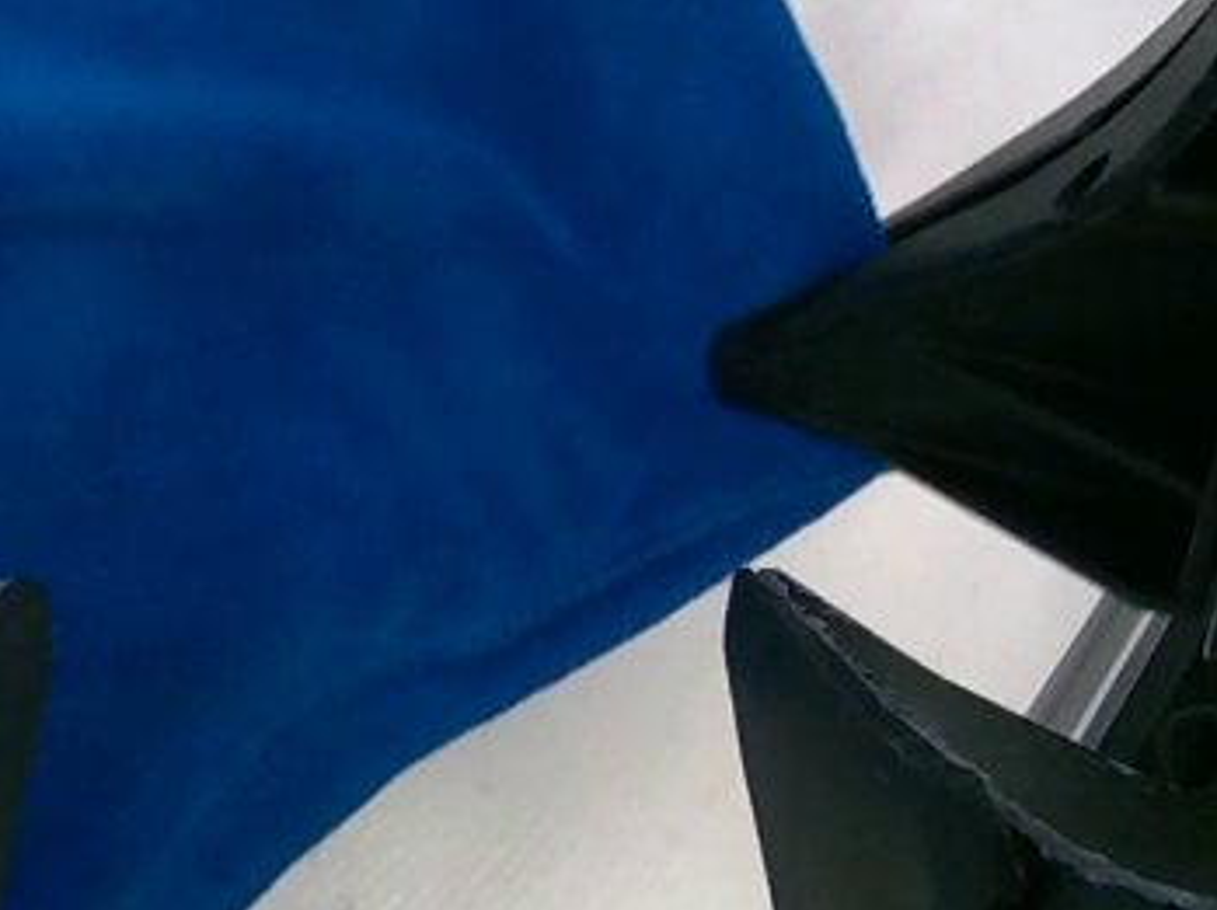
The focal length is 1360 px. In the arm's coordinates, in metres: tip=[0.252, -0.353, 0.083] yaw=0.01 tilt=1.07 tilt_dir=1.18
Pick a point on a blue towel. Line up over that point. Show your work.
Blue towel: pixel (221, 221)
Going straight down, the gripper lands at: (176, 573)
Error right in the image: about 0.005 m
Error up in the image: about 0.051 m
Image right, in the arm's axes = (cos(yaw), sin(yaw)) = (cos(0.01), sin(0.01)) = (1.000, 0.010)
Image up, in the arm's axes = (-sin(yaw), cos(yaw)) = (-0.010, 1.000)
Move = error right * image right + error up * image up = 0.005 * (1.000, 0.010) + 0.051 * (-0.010, 1.000) = (0.004, 0.051) m
Target = tip + move = (0.252, -0.353) + (0.004, 0.051) = (0.256, -0.302) m
Distance to move = sqrt(0.004^2 + 0.051^2) = 0.051 m
Lined up to begin with (within 0.02 m)? 0.051 >= 0.02, so no
